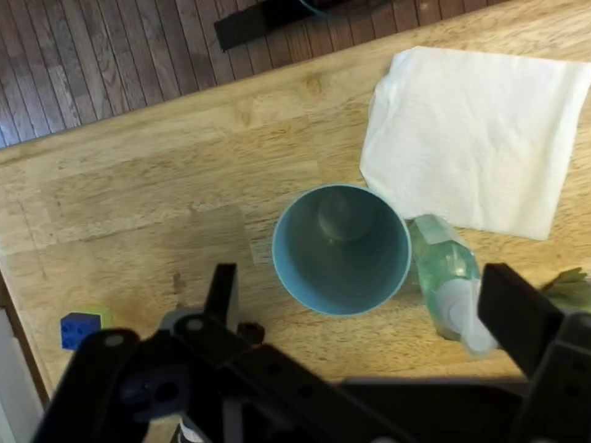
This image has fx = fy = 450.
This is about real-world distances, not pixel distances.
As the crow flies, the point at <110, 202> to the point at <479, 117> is 13.8 inches.
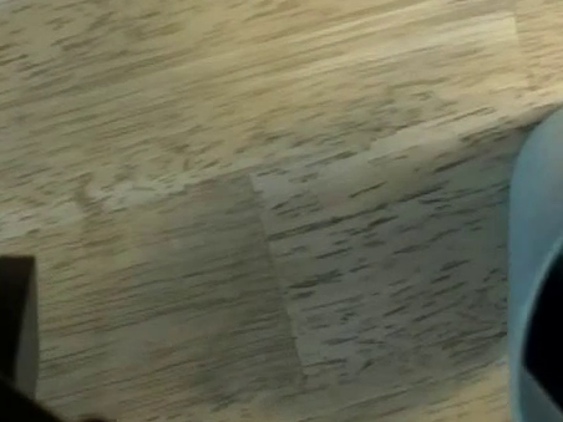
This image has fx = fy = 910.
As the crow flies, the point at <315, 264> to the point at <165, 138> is 2.3 inches.
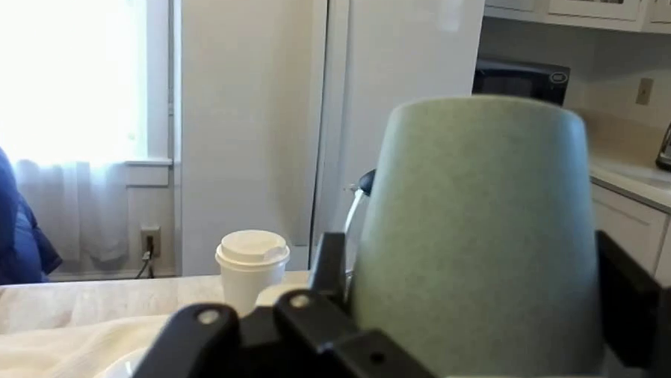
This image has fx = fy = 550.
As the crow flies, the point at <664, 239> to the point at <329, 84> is 41.5 inches.
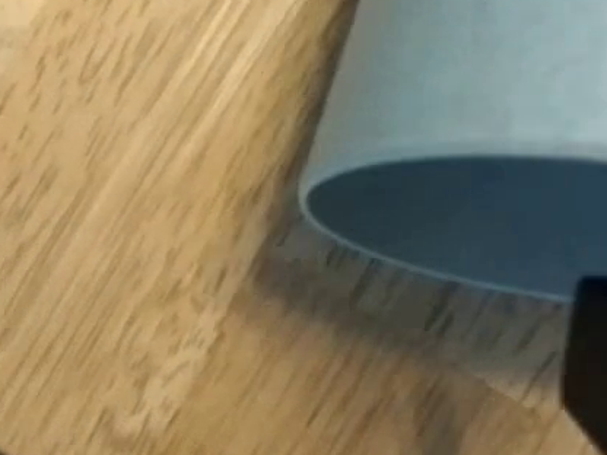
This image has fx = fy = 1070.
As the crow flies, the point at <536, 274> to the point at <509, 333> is 1.0 inches.
